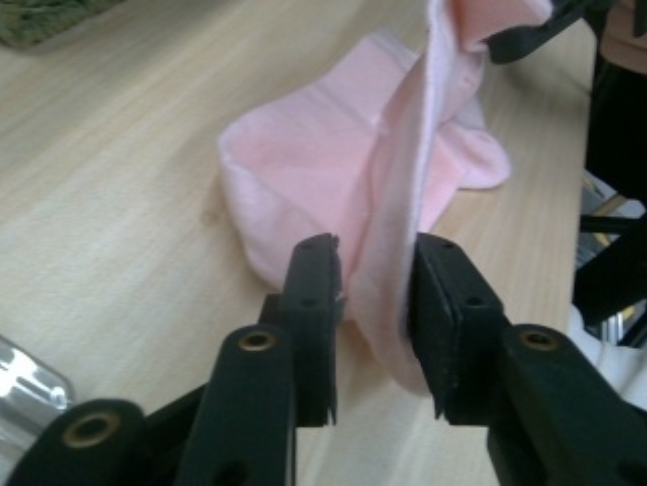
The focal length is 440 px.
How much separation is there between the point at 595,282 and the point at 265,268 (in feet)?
1.378

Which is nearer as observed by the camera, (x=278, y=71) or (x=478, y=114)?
(x=278, y=71)

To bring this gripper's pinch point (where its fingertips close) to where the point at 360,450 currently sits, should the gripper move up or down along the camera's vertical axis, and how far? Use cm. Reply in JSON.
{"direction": "down", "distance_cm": 5.4}

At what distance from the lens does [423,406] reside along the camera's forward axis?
0.145m

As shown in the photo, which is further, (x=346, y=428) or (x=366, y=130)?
(x=366, y=130)

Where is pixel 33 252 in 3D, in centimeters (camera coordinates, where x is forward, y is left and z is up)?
(11.5, 7.6, -0.2)

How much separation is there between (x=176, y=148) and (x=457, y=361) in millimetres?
115

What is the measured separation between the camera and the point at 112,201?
131 millimetres

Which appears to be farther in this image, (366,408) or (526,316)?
(526,316)

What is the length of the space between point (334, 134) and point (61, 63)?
97mm

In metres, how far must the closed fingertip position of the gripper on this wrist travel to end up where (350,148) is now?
0.079

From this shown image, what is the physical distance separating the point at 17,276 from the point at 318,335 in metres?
0.085

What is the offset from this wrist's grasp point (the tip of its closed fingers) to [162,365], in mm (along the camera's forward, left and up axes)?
(3, 55, -25)

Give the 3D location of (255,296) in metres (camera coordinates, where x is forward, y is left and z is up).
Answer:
(0.137, 0.021, -0.017)

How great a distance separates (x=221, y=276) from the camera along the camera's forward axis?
13.5 cm

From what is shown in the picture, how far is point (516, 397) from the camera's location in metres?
0.064

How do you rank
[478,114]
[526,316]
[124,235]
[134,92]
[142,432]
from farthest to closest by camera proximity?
[478,114] > [526,316] > [134,92] > [124,235] > [142,432]

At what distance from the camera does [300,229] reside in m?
0.141

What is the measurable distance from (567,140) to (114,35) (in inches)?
10.00

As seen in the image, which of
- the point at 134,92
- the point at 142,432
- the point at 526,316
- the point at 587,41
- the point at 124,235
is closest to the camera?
the point at 142,432

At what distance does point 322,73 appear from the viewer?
19.6 centimetres

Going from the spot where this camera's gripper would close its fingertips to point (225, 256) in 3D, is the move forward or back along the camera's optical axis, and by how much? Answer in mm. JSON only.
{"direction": "forward", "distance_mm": 25}

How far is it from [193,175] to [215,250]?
0.091ft

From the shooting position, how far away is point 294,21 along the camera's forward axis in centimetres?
20.4

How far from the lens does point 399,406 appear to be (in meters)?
0.141

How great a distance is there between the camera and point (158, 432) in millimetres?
63

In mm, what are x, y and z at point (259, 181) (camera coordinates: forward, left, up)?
(150, 22, 21)
